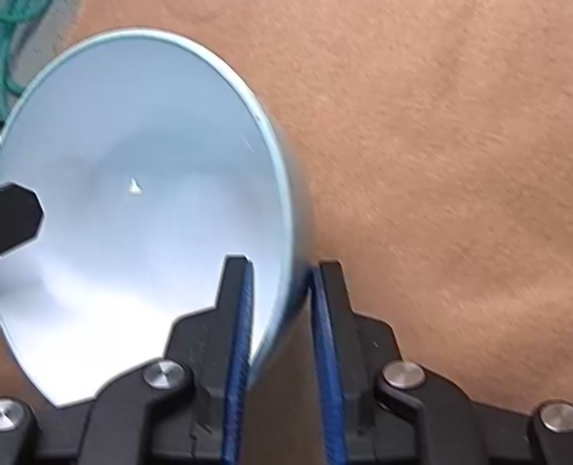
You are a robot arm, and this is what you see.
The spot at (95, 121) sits 0.153 m from the camera.
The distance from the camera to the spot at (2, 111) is 0.325 m.
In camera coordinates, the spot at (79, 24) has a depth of 0.240 m.
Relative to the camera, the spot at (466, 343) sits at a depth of 0.159 m.
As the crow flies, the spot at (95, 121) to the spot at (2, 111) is 0.230 m.
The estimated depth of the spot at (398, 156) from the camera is 0.172 m.
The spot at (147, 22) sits 0.226 m from the camera.
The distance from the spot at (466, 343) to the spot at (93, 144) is 0.137 m.
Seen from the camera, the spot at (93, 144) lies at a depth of 0.158 m.
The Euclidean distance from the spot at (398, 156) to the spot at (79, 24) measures 0.183 m.
